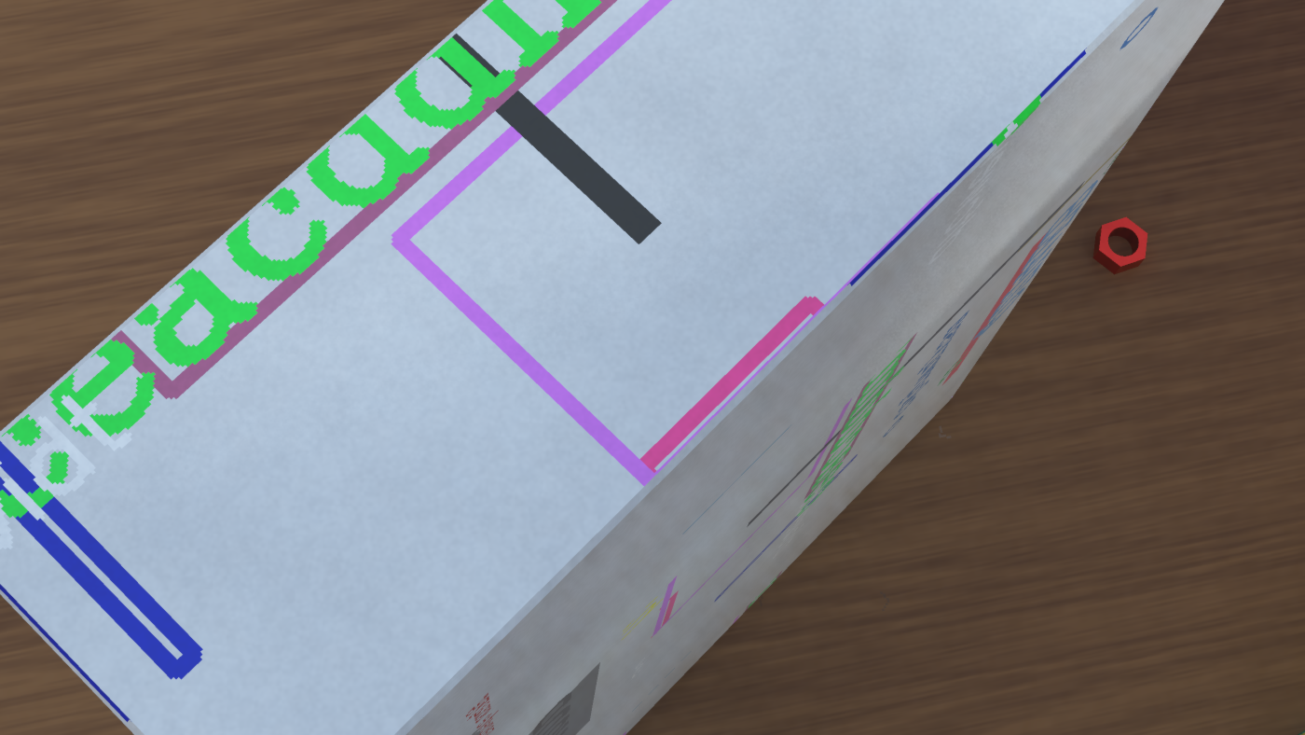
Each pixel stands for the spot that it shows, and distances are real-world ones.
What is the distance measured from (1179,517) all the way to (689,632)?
175mm

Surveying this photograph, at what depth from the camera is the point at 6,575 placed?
0.737 feet

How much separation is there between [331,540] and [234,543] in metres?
0.01

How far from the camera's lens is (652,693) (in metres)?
0.48

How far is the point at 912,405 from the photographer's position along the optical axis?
45.6cm

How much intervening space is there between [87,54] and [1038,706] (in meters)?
0.31

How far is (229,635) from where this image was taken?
224 mm

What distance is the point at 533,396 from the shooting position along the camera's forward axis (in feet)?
0.77

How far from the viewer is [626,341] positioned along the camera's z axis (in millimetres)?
236

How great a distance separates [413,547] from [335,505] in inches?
0.39

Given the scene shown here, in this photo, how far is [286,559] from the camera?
227mm

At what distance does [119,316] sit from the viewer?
0.55 meters

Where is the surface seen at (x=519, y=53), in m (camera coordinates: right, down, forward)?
(-0.016, -0.038, 0.246)

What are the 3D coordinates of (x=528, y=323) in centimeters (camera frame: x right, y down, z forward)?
(-1.4, -0.5, 23.6)

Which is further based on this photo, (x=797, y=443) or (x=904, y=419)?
(x=904, y=419)

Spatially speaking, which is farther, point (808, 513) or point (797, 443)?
point (808, 513)

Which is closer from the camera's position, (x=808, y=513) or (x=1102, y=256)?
(x=808, y=513)
